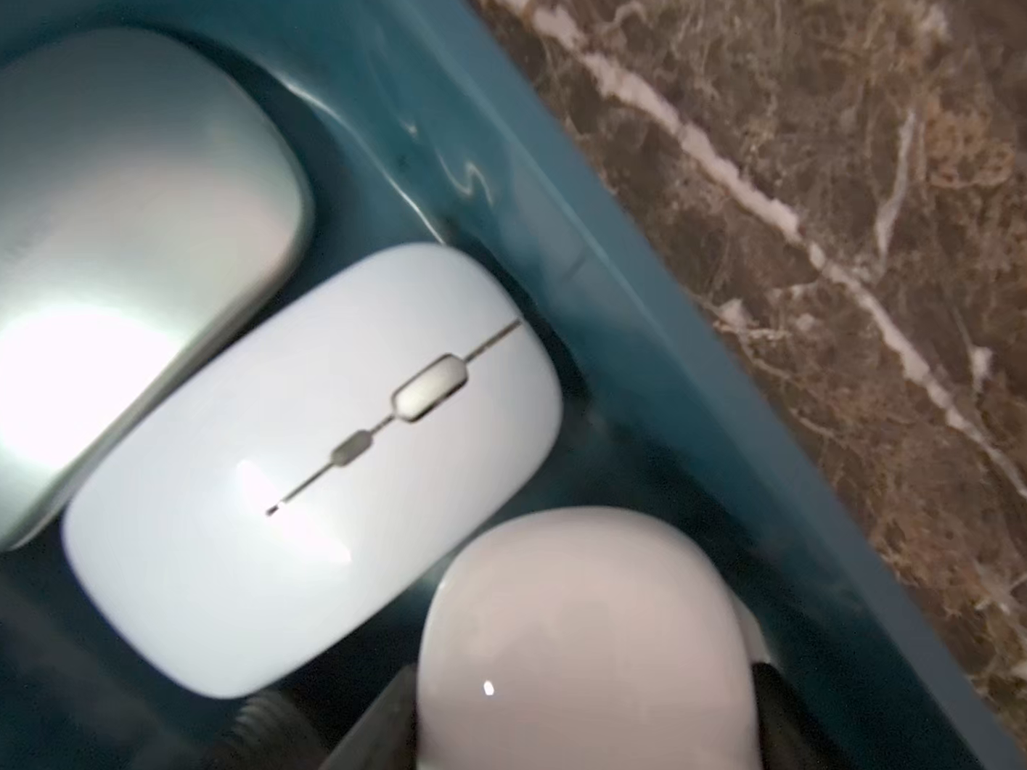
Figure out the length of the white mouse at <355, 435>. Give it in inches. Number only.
4.2
